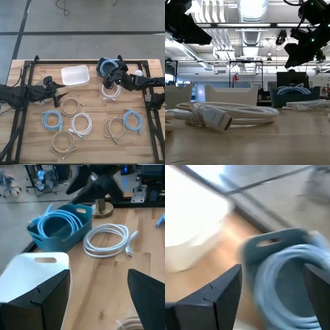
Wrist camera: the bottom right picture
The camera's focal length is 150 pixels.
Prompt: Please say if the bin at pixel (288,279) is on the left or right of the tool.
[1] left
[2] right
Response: 2

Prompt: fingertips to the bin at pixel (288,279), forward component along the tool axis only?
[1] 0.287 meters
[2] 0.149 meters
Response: 2

